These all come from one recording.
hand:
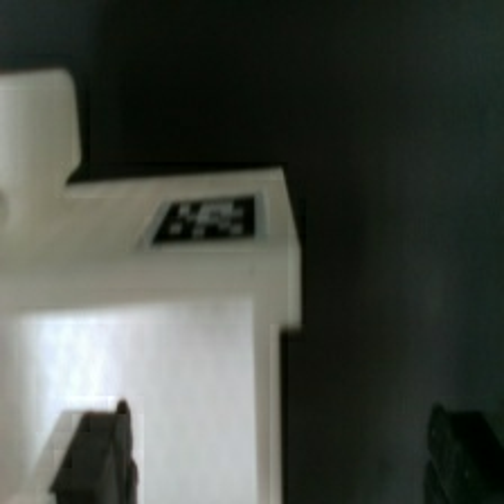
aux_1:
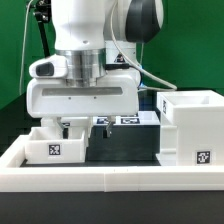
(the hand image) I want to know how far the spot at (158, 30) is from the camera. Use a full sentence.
The spot at (158, 30) sits 3.9 in from the camera.
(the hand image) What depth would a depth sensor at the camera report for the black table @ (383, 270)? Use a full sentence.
The photo places the black table @ (383, 270) at a depth of 4.3 in.
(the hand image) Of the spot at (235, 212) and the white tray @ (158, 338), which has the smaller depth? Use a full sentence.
In the comparison between the spot at (235, 212) and the white tray @ (158, 338), the closer to the camera is the spot at (235, 212).
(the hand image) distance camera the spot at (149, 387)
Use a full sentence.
The spot at (149, 387) lies at roughly 4.4 in from the camera.
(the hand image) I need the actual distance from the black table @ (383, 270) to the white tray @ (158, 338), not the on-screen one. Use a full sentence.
Between the black table @ (383, 270) and the white tray @ (158, 338), the distance is 2.8 in.
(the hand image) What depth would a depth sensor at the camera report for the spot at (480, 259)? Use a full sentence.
The estimated depth of the spot at (480, 259) from the camera is 4.3 in.
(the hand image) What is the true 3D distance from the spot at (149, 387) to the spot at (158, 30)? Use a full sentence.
As the crow flies, the spot at (149, 387) to the spot at (158, 30) is 2.4 in.
